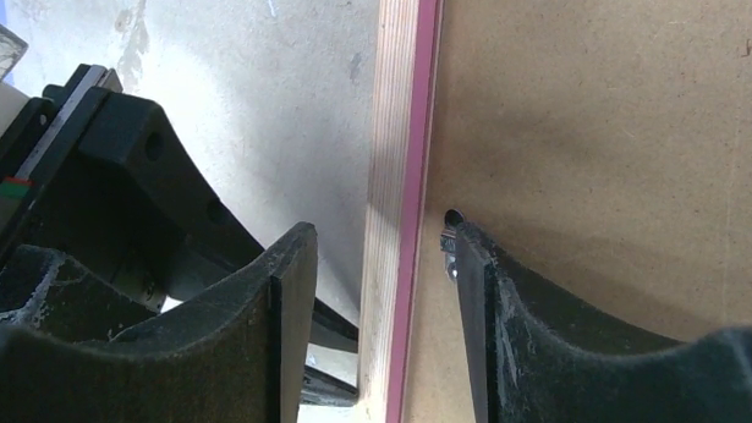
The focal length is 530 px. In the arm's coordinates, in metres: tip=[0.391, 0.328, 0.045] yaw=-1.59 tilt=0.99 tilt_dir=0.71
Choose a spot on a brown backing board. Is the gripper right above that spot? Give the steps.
Brown backing board: pixel (668, 120)
Spot straight below the gripper: (431, 217)
Offset right in the picture ≈ 0.063 m
Offset up in the picture ≈ 0.034 m
Picture right, in the arm's axes = (cos(yaw), sin(yaw)) = (cos(-1.59), sin(-1.59)) = (-0.019, -1.000)
Picture up, in the arm's axes = (-sin(yaw), cos(yaw)) = (1.000, -0.019)
Move = offset right · picture right + offset up · picture up = 0.063 · (-0.019, -1.000) + 0.034 · (1.000, -0.019) = (0.033, -0.064) m
New position = tip + move = (0.391, 0.328) + (0.033, -0.064) = (0.424, 0.264) m
Distance to move = √(0.033² + (-0.064)²) = 0.072 m
Lined up (within 0.02 m)? 0.072 ≥ 0.02, so no
